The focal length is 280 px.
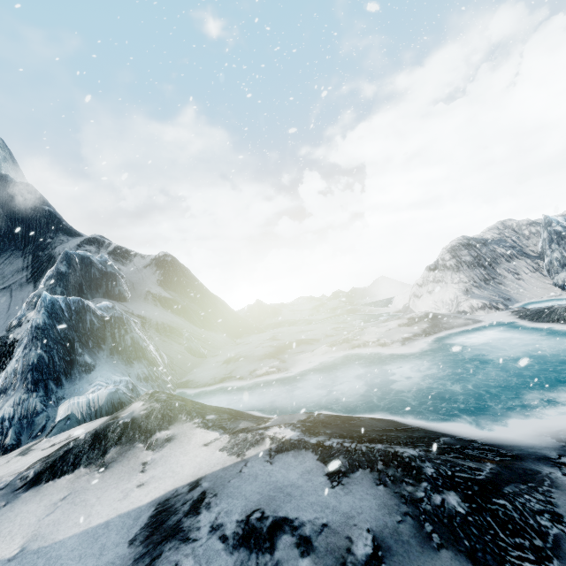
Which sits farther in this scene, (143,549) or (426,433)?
(426,433)

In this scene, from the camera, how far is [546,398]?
6348mm

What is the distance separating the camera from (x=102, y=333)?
14797 millimetres

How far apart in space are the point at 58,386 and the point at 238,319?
61.9ft

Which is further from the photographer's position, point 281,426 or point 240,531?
point 281,426

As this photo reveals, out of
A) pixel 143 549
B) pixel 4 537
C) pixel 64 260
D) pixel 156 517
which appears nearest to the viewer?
pixel 143 549

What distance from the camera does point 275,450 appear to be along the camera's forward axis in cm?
475

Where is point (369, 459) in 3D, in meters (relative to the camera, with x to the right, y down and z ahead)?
(1.19, 2.44, 3.91)

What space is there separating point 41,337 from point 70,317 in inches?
77.6

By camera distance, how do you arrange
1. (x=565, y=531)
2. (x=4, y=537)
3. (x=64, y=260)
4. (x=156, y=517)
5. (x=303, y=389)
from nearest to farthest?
(x=565, y=531) < (x=156, y=517) < (x=4, y=537) < (x=303, y=389) < (x=64, y=260)

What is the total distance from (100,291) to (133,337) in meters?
9.48

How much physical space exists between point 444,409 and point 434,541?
4.92m

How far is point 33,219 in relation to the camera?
105ft

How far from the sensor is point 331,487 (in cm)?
368

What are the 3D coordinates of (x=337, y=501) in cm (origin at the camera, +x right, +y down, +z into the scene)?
(67, 268, 346)

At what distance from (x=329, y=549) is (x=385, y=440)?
1767 mm

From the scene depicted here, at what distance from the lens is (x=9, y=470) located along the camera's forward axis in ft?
23.1

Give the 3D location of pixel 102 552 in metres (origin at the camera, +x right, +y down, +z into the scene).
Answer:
(-2.50, 3.72, 3.91)

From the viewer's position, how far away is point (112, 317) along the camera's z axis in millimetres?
15531

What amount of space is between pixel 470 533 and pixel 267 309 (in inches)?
1608

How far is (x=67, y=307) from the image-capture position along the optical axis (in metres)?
14.9

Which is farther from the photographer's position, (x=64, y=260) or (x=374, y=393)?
(x=64, y=260)

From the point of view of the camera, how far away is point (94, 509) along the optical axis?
4.88 m
